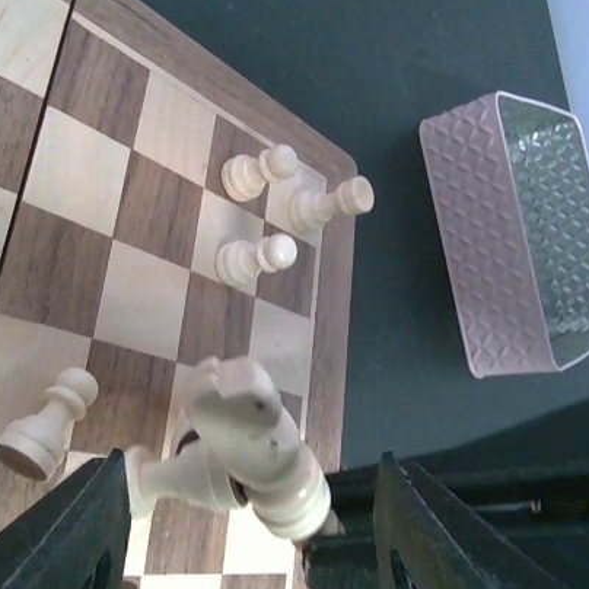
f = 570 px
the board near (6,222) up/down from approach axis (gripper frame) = Up: 2.4 cm
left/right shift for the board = Left: 6.5 cm
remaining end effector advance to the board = 6.8 cm
